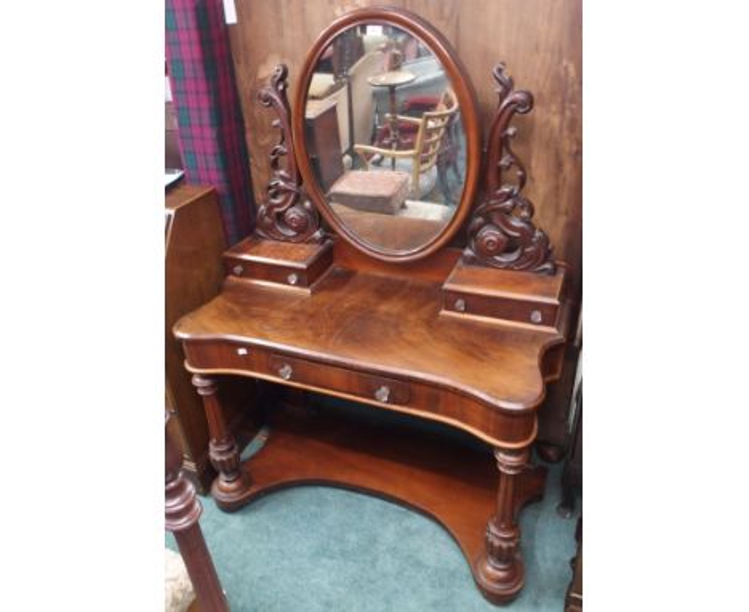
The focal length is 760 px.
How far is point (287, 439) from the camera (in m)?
2.825
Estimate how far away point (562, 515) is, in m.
2.494
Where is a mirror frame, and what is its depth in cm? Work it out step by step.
Pixel: (466, 122)
Opposite edges: (380, 7), (408, 260)
Size in the image = sqrt((408 - 380)**2 + (260 - 7)**2) = 255 px
Actual size ~ 68.9 cm
Depth = focal length * actual size / size in the image = 760 * 68.9 / 255 = 205.3 cm
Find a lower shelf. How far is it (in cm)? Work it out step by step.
Pixel: (386, 468)
Opposite edges: (264, 446), (540, 497)
Size in the image = sqrt((540 - 264)**2 + (497 - 446)**2) = 281 px
Actual size ~ 98.6 cm
Depth = focal length * actual size / size in the image = 760 * 98.6 / 281 = 266.7 cm
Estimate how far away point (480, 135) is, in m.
2.130
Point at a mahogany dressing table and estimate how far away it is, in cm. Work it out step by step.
Pixel: (396, 326)
Opposite edges: (357, 13), (492, 599)
Size in the image = sqrt((492 - 357)**2 + (599 - 13)**2) = 601 px
Actual size ~ 177.6 cm
Depth = focal length * actual size / size in the image = 760 * 177.6 / 601 = 224.6 cm
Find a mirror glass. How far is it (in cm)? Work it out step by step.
Pixel: (386, 136)
Opposite edges: (364, 24), (407, 250)
Size in the image = sqrt((407 - 364)**2 + (250 - 24)**2) = 230 px
Actual size ~ 67.1 cm
Depth = focal length * actual size / size in the image = 760 * 67.1 / 230 = 221.7 cm
